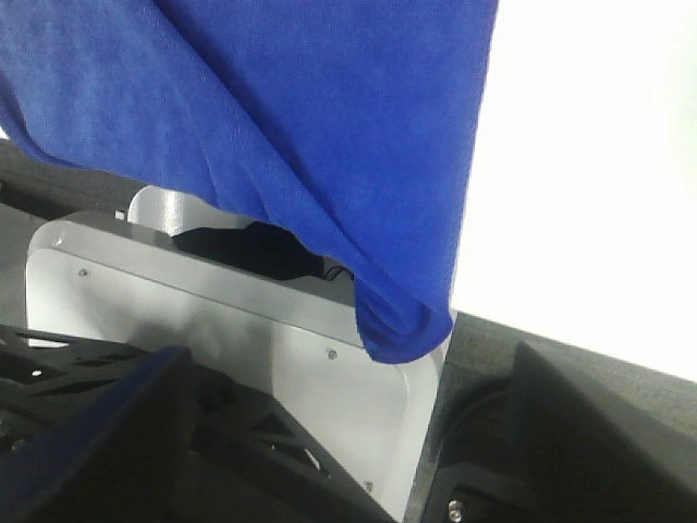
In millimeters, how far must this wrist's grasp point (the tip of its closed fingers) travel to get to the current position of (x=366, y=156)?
163

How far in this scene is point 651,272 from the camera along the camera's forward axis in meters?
0.249

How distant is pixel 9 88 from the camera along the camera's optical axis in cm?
30.7

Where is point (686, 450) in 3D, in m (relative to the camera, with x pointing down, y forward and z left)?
(0.029, 0.077, -0.048)

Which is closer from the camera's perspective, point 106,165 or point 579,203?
point 579,203

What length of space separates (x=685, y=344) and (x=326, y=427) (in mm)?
383

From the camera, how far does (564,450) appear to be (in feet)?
0.314

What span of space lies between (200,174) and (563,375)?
0.231 m

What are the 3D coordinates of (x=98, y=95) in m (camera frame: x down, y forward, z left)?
(-0.078, 0.291, 0.133)

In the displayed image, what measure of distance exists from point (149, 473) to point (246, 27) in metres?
0.218

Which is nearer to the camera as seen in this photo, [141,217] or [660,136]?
[660,136]

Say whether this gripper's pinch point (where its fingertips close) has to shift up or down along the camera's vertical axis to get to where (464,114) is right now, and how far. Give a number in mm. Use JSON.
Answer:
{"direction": "up", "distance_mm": 89}

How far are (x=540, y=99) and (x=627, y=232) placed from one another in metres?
0.071

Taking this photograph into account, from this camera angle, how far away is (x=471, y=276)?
27.5 cm

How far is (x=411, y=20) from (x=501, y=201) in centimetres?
9.1

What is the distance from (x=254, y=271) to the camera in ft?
1.850

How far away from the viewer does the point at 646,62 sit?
0.221 meters

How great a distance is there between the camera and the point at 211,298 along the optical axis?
0.556 meters

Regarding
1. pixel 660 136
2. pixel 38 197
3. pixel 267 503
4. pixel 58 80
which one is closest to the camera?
pixel 660 136

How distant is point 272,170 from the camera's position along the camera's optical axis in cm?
27.1

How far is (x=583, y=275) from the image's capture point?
25.8cm

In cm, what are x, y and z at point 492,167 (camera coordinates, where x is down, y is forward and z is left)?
(-3.5, 25.3, -6.7)

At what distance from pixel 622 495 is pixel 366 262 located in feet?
0.697

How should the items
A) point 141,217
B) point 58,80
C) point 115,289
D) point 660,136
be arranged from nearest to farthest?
point 660,136
point 58,80
point 115,289
point 141,217

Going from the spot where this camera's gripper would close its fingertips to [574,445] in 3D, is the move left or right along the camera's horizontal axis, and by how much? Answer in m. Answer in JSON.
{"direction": "right", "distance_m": 0.038}

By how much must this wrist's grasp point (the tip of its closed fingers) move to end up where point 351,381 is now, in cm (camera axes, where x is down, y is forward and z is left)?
(10.5, 41.3, -0.2)

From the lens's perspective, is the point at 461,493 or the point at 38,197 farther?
the point at 38,197
